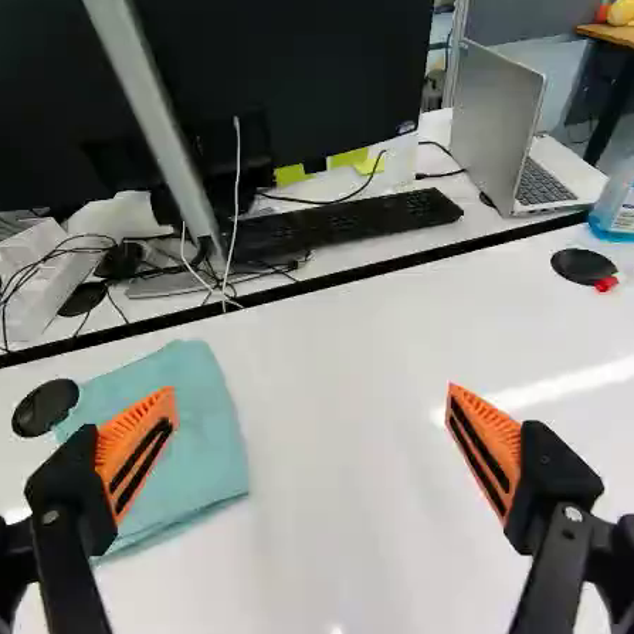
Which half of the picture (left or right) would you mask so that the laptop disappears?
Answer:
right
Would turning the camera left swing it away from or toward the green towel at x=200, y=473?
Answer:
toward
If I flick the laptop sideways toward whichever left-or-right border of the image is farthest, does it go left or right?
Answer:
left
